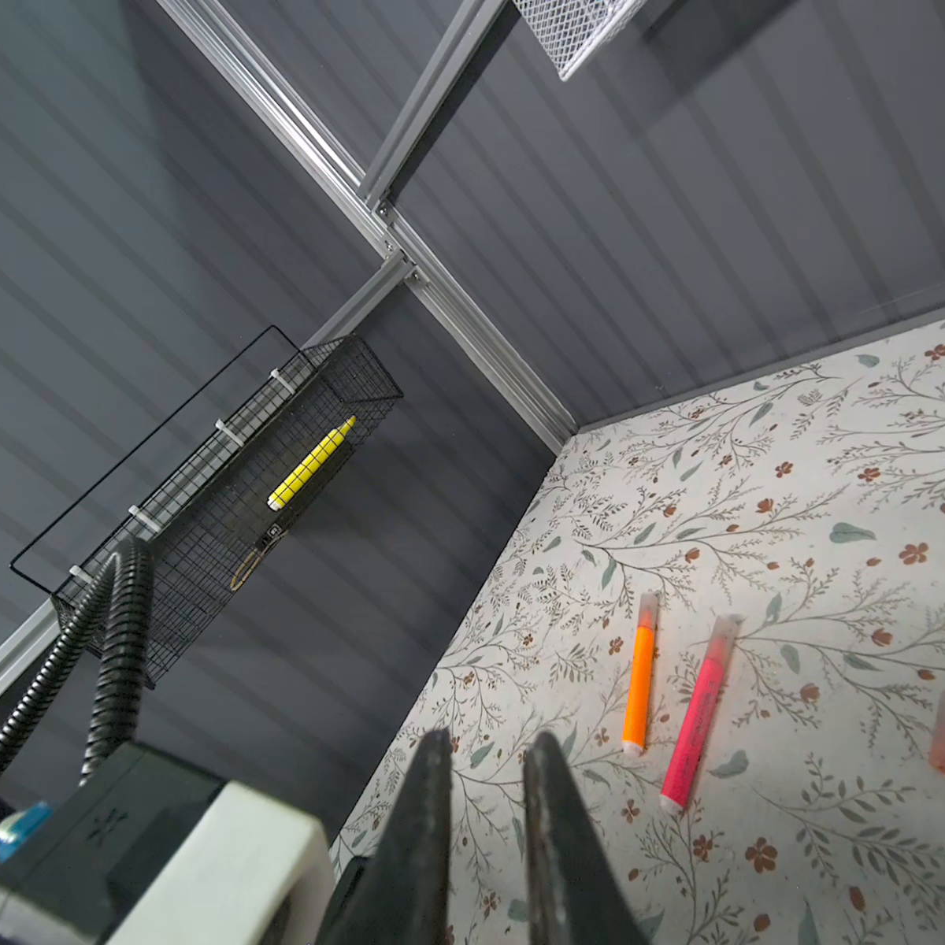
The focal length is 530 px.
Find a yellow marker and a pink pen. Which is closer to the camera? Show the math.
Yellow marker: pixel (327, 444), depth ≈ 55.4 cm
Pink pen: pixel (717, 661), depth ≈ 38.3 cm
Compare the depths: 38.3 < 55.4
Closer to the camera: pink pen
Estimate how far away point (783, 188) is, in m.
0.498
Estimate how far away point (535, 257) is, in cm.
71.5
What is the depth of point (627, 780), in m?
0.384
